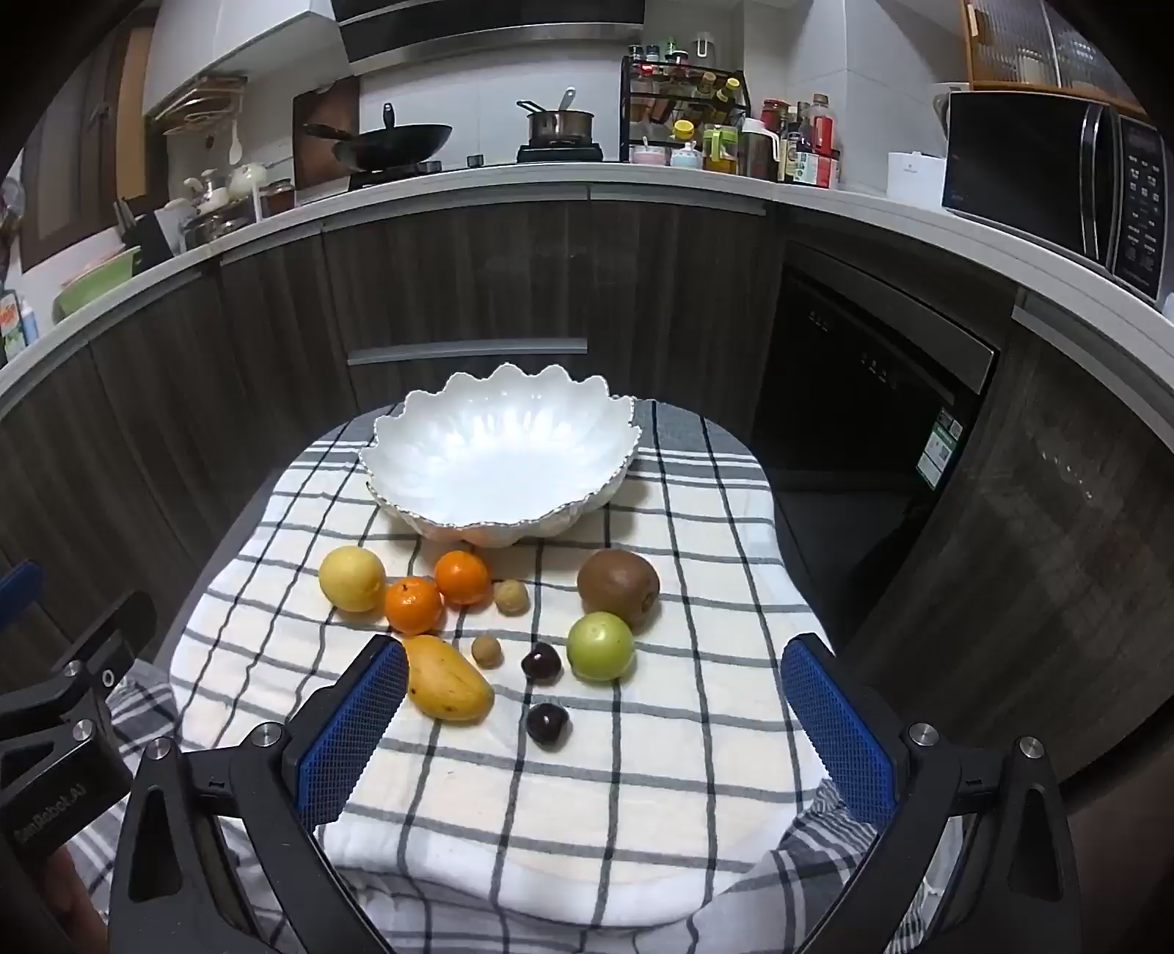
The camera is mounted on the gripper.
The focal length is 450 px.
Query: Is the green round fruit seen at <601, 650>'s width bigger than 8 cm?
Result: Nope
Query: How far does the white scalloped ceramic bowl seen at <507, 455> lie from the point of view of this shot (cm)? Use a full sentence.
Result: The distance from the camera to the white scalloped ceramic bowl seen at <507, 455> is 50.6 cm.
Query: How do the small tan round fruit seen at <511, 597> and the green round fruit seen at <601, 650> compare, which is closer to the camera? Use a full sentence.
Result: Between the small tan round fruit seen at <511, 597> and the green round fruit seen at <601, 650>, the one more in the foreground is the green round fruit.
